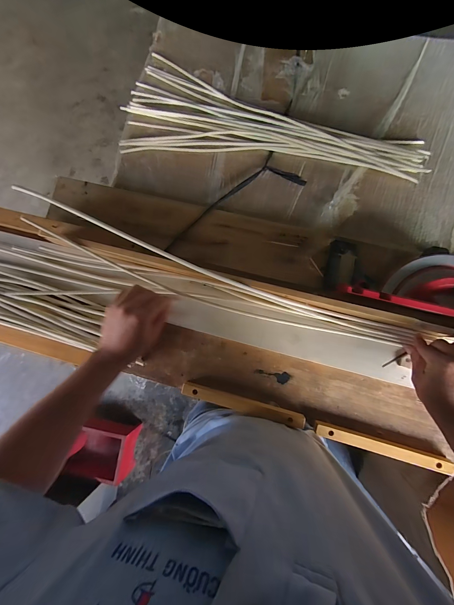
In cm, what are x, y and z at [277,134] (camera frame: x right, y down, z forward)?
(12.3, -41.4, 64.2)

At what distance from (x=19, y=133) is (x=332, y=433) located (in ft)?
7.274

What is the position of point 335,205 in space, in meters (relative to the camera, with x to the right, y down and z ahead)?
(0.260, -0.233, 0.623)

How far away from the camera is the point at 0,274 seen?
1.777 feet

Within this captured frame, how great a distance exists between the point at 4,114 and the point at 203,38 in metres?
1.570

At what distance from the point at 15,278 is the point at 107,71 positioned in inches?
69.18

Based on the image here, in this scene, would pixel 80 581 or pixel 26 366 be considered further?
pixel 26 366

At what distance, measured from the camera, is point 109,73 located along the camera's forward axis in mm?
1605

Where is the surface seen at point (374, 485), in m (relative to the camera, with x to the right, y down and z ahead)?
(0.576, 0.716, 1.020)

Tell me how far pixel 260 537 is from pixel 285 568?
0.083 feet

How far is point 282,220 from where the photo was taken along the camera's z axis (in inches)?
25.04

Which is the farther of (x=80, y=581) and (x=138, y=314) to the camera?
(x=138, y=314)

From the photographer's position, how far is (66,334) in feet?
1.623

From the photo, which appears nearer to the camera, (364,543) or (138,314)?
(364,543)

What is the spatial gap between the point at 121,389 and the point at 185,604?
138.7 centimetres

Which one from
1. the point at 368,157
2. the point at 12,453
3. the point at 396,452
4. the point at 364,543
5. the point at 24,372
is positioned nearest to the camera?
the point at 364,543

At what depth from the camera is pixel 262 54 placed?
678 millimetres

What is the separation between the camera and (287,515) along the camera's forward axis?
24.1cm

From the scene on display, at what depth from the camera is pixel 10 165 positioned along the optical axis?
5.247ft

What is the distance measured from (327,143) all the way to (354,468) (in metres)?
1.354

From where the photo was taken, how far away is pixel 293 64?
659 mm

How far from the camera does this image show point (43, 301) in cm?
50.0

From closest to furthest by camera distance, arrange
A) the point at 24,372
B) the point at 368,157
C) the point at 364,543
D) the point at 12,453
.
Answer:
the point at 364,543, the point at 12,453, the point at 368,157, the point at 24,372
